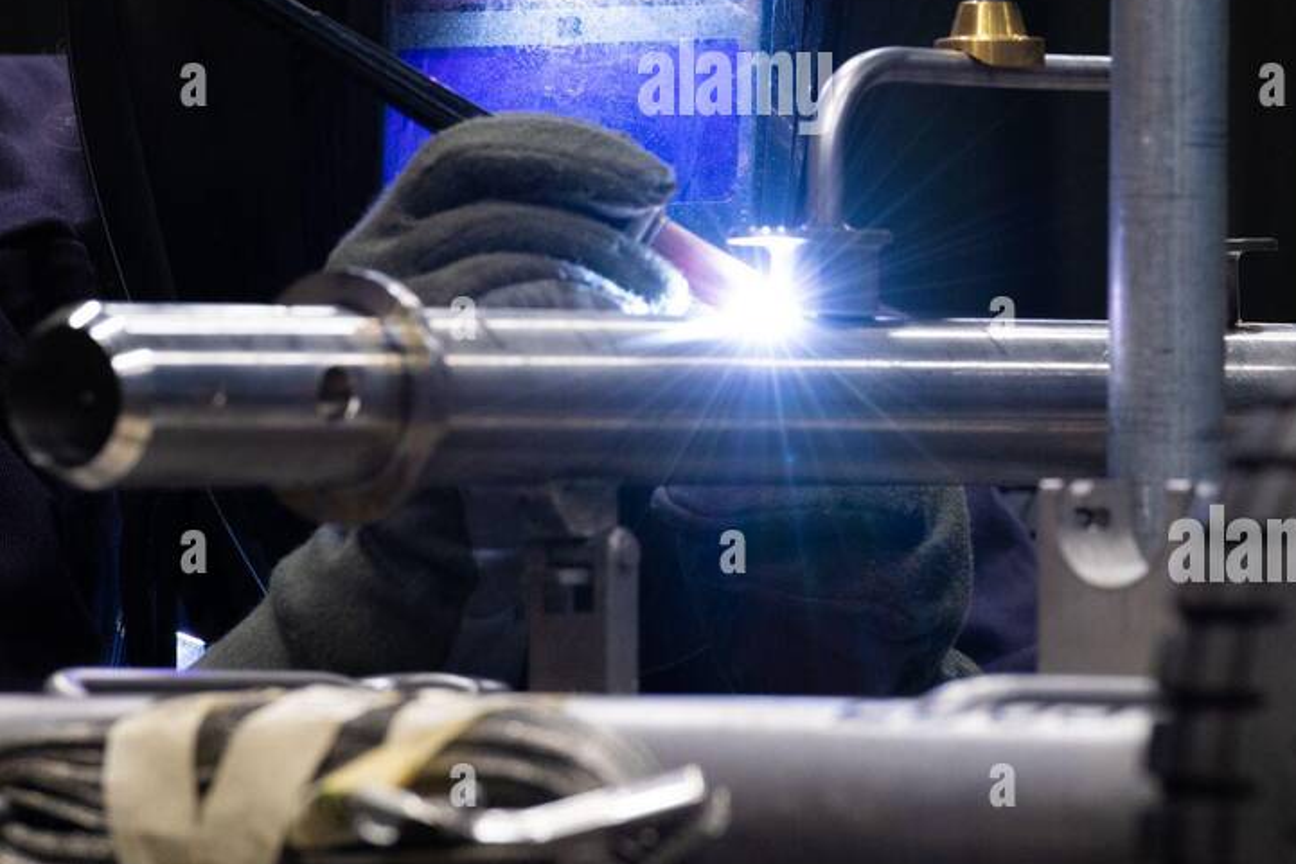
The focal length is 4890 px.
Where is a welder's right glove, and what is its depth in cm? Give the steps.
Pixel: (486, 259)
Edges: (322, 670), (574, 123)
Apparent size = √((574 - 322)² + (670 - 123)²) = 602 px
Real size ≈ 17.7 cm
Depth = focal length × real size / apparent size = 4890 × 17.7 / 602 = 143.8 cm
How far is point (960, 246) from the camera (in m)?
2.167
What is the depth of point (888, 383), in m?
1.327
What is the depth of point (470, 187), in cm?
144.0
